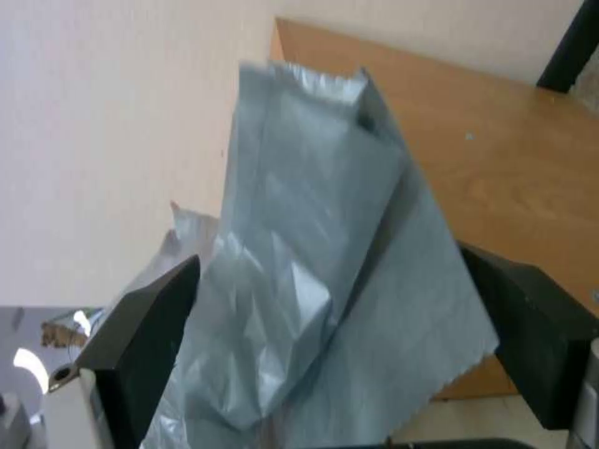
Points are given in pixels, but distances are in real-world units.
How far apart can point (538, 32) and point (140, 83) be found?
1.773 ft

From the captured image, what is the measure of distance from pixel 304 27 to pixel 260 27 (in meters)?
0.051

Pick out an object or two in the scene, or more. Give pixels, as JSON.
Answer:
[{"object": "grey bag", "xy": [312, 249]}]

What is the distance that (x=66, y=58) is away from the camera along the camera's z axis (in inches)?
13.16

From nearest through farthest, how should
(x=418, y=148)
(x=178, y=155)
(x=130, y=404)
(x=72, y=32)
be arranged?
(x=130, y=404)
(x=418, y=148)
(x=72, y=32)
(x=178, y=155)

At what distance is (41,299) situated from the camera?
50.5 centimetres

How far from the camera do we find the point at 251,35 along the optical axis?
0.357 meters

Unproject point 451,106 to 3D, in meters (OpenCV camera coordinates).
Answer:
(0.153, -0.090, 0.303)

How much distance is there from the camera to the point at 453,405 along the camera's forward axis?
0.398 feet

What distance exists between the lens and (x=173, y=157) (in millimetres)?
417

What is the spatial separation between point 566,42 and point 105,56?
617mm

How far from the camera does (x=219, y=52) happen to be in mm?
360

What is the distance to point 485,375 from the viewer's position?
0.409 ft

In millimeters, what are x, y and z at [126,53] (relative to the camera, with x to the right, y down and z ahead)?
(-197, -147, 343)

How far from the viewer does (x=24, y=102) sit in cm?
34.9

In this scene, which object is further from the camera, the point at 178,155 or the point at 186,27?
the point at 178,155

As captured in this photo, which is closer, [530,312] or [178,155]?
[530,312]

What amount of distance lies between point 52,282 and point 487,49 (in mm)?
722
